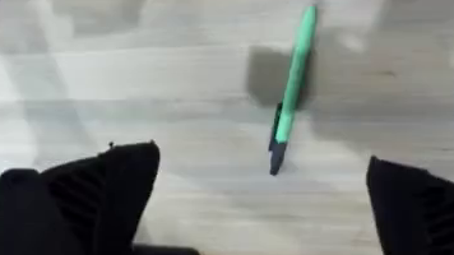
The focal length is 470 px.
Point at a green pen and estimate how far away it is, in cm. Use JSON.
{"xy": [291, 87], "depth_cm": 37.7}
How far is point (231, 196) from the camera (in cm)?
43.1
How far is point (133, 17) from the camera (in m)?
0.391
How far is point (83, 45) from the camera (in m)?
0.410
